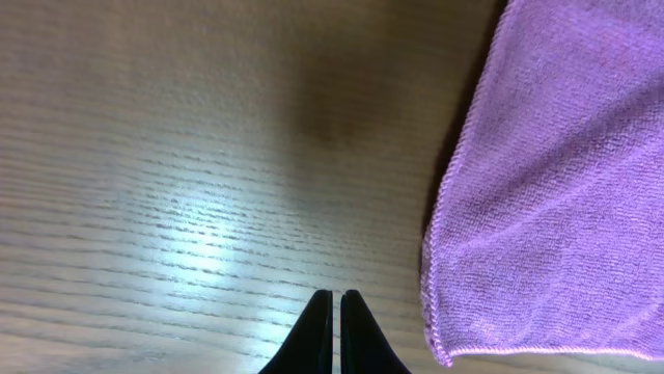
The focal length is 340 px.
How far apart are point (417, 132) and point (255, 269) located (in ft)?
0.306

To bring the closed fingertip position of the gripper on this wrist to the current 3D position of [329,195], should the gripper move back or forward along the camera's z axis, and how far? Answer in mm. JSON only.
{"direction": "forward", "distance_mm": 51}

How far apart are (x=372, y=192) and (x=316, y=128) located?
0.122 feet

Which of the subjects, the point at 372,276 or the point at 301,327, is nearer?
the point at 301,327

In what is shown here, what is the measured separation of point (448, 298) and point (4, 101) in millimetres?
203

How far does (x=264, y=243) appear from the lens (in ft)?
0.489

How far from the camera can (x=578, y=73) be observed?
144 mm

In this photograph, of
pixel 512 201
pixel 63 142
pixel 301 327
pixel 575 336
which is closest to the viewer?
pixel 301 327

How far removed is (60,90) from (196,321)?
110 millimetres

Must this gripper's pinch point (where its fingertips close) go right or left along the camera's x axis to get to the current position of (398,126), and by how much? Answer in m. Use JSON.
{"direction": "right", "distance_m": 0.028}

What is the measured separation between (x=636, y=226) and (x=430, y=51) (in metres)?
0.138

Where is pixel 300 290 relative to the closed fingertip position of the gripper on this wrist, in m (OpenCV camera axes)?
(-0.015, 0.014, 0.062)

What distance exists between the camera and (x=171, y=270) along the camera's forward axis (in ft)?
0.485

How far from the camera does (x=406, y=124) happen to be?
0.142 metres

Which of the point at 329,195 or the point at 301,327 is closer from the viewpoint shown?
the point at 301,327

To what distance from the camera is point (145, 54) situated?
12.5cm

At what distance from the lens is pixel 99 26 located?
0.121 metres

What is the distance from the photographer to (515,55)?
0.457 feet

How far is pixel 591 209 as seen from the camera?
0.532ft

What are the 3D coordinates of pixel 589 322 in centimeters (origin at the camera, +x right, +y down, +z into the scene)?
(13.6, 7.2, 17.7)

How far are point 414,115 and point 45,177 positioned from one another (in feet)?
0.496

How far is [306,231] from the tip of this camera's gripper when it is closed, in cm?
5.7

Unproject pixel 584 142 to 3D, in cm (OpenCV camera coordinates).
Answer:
(11.4, -2.1, 15.3)

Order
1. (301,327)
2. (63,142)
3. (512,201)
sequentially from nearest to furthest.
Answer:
(301,327) → (63,142) → (512,201)

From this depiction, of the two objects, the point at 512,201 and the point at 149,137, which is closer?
the point at 149,137

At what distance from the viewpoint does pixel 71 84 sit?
125mm

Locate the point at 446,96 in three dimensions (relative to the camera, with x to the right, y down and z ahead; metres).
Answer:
(0.047, -0.038, 0.141)
